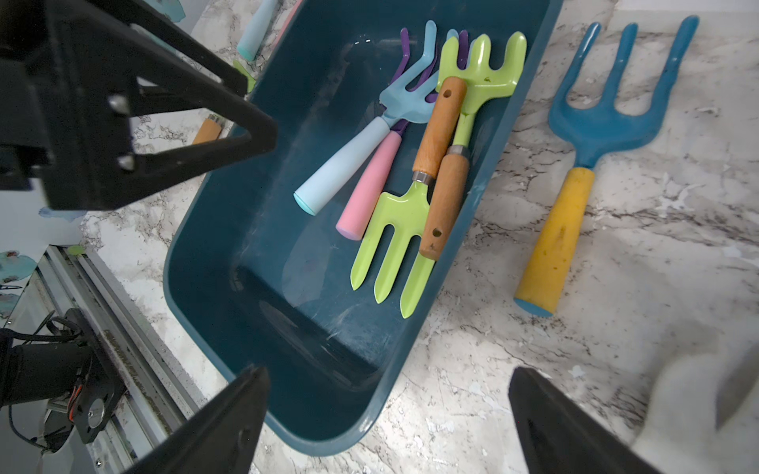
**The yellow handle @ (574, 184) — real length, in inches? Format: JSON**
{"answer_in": 4.0}

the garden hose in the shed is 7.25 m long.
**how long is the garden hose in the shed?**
7.25 m

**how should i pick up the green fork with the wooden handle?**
grip it around the wooden handle and lift it slowly so the prongs don't snag on the other tools.

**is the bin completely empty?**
no, there are tools in it

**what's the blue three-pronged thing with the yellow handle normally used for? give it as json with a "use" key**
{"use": "loosening and raking soil"}

